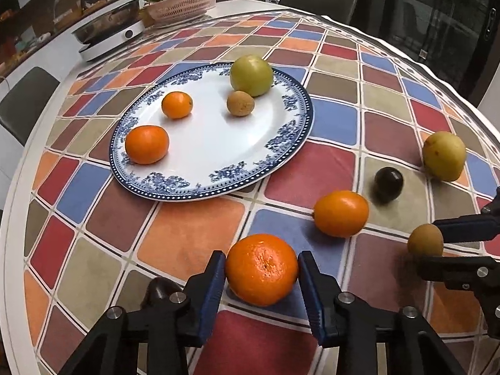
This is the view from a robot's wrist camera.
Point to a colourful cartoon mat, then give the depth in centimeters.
This image doesn't seem to have a colourful cartoon mat in it.
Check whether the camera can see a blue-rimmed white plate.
yes
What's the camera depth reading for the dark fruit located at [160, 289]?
11.2 cm
